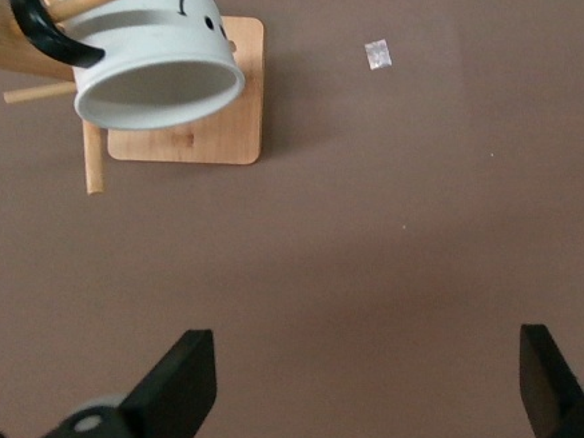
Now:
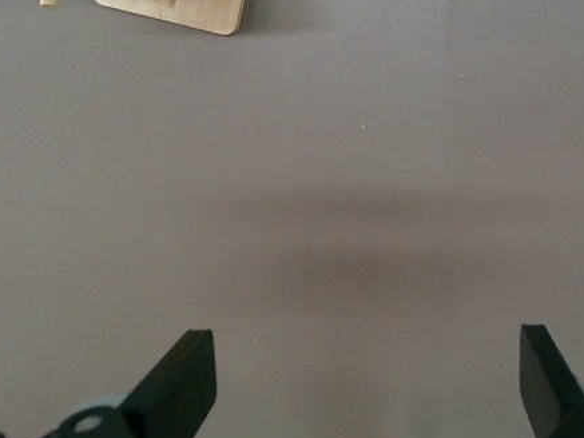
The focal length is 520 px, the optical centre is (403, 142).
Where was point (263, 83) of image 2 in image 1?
[296, 204]
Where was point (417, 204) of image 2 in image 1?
[475, 294]
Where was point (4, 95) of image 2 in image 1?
[27, 272]
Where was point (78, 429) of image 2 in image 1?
on the gripper
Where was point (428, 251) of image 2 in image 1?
[496, 341]
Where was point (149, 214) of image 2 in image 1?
hidden
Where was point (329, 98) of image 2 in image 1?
[365, 205]
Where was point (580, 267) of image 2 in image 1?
out of view
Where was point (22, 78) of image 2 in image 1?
[44, 250]
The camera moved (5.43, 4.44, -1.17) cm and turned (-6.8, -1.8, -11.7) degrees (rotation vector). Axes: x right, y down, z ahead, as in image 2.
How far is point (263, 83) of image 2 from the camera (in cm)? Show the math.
Match in image 1: (296, 204)
Lens distortion: small
Corrected for the turn = (296, 204) rotated by (6.8, 1.8, 11.7) degrees = (309, 121)
Disparity in x = 309 - 263 = 46 px
Pixels from centre = 309 - 403 = -94 px
Depth = (focal length * move right - pixels from centre * move ahead) / disparity = (520 * 5.43 - (-94) * (-1.17)) / 46 = (2823.6 - 109.98) / 46 = 2713.62 / 46 = 59.0 cm
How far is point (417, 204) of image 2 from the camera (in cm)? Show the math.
Match in image 1: (475, 294)
Lens distortion: small
Corrected for the turn = (475, 294) rotated by (6.8, 1.8, 11.7) degrees = (464, 242)
Disparity in x = 464 - 417 = 47 px
Pixels from centre = 464 - 403 = 61 px
Depth = (focal length * move right - pixels from centre * move ahead) / disparity = (520 * 5.43 - 61 * (-1.17)) / 47 = (2823.6 - (-71.37)) / 47 = 2894.97 / 47 = 61.6 cm
